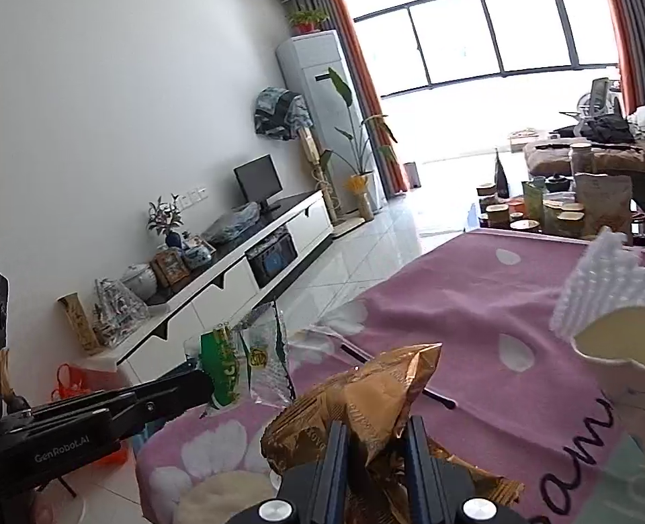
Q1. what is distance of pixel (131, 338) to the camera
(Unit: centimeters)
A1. 163.0 centimeters

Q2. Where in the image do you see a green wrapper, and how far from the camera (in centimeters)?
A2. (245, 364), 19.9 centimeters

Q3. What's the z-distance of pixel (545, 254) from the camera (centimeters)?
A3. 36.5 centimeters

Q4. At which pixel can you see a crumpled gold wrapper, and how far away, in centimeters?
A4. (369, 404), 11.7 centimeters

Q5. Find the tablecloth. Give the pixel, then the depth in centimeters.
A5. (504, 284), 34.0 centimeters

